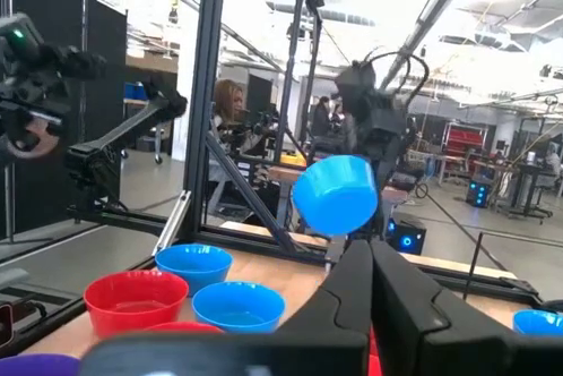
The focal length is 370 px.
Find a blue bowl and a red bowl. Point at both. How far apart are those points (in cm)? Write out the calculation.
Blue bowl: at (239, 306), depth ≈ 52.2 cm
Red bowl: at (133, 298), depth ≈ 49.7 cm
Difference across the image ≈ 14.0 cm
Depth difference = 52.2 - 49.7 = 2.5 cm
Total distance = √(difference across the image² + depth difference²) = √(14.0² + 2.5²) = 14.2 cm
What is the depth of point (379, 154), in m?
0.56
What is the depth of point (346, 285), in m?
0.07
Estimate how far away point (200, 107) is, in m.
0.71
